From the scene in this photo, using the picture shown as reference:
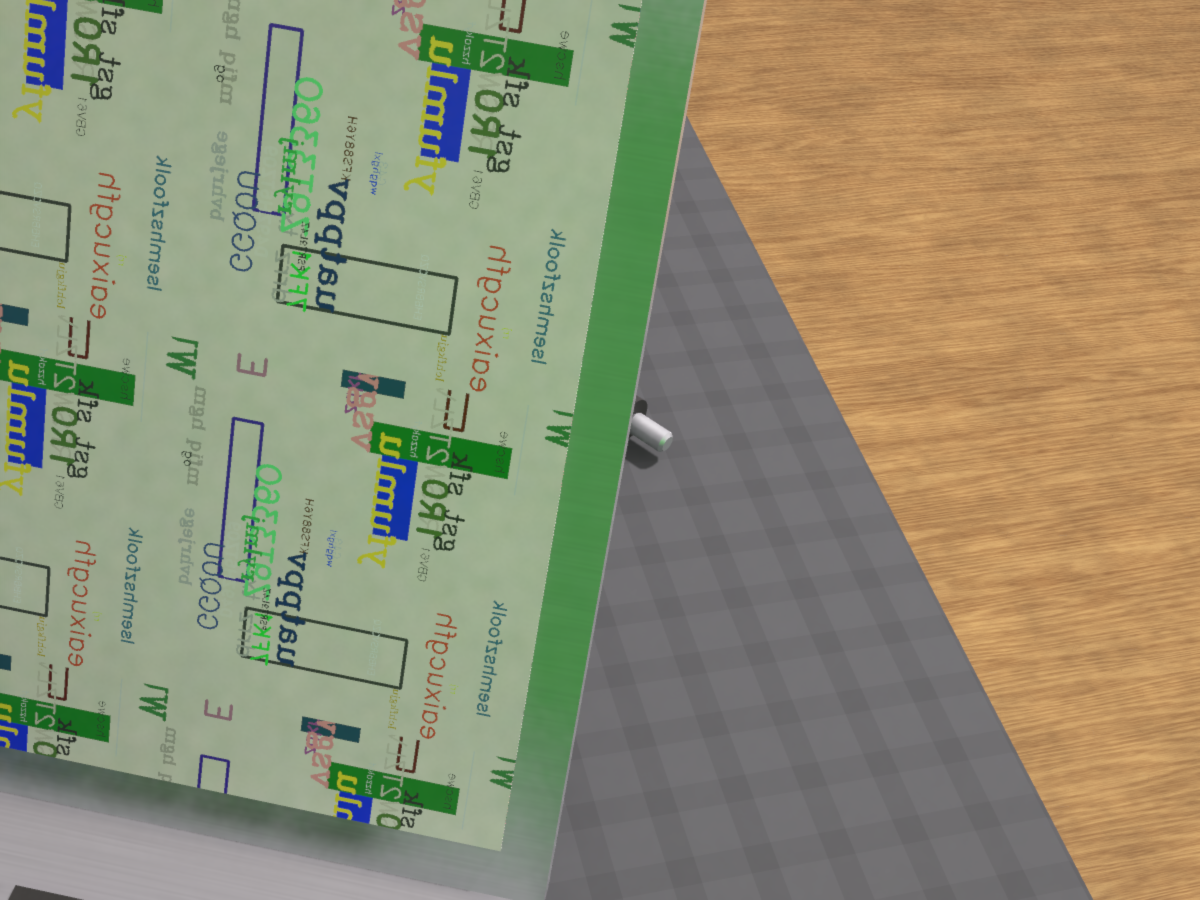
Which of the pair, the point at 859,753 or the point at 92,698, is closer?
the point at 92,698

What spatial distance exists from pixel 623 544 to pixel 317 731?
4.11 inches

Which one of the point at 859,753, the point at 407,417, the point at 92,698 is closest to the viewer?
the point at 407,417

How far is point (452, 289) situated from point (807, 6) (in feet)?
7.433

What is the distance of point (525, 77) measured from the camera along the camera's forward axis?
0.772 ft

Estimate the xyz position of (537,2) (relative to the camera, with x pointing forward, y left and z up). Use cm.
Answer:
(23.2, 0.9, 6.6)

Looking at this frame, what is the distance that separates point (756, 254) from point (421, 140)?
212 mm

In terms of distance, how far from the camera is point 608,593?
34.7 centimetres

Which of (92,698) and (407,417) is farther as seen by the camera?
(92,698)

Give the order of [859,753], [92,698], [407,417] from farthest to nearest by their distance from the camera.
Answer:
[859,753] > [92,698] > [407,417]

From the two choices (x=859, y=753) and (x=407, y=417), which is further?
(x=859, y=753)

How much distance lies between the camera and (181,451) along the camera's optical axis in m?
0.260

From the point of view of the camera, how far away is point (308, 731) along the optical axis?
0.895 feet

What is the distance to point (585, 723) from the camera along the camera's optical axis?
1.055ft

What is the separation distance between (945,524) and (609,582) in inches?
52.72

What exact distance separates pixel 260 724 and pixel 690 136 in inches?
10.41

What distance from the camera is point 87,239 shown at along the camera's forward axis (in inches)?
9.88

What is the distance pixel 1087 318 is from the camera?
6.260 ft

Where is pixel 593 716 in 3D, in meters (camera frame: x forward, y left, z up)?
(0.323, 0.001, -0.055)

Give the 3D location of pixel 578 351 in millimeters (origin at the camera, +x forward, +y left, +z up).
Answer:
(247, 3, 16)

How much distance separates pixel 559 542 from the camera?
25.7cm

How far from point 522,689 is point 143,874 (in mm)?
76

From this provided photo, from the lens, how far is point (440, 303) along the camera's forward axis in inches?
9.73
